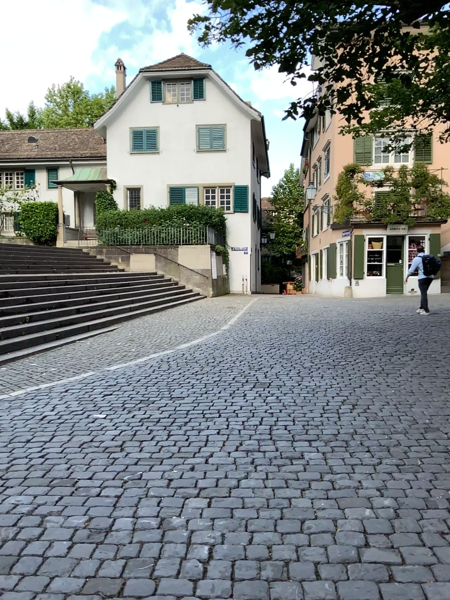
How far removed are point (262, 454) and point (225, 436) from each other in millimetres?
495

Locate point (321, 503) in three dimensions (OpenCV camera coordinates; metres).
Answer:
(0.56, 1.21, 2.93)

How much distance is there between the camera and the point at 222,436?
13.5 feet

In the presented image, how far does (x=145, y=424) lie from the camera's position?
446 centimetres

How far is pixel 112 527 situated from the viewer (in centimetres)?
272

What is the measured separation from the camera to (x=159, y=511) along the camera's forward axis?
2.88m

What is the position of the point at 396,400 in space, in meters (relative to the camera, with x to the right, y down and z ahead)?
(1.64, 0.99, 4.81)

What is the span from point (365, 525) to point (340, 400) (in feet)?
7.47

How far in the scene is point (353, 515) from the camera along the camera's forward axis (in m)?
2.78

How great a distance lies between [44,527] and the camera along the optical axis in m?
2.75

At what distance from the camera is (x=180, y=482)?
3250mm

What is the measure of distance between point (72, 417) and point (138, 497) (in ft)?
6.09

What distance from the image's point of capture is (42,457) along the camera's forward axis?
374cm

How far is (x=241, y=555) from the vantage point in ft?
7.98

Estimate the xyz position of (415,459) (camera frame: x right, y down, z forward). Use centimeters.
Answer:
(133, 113, 349)
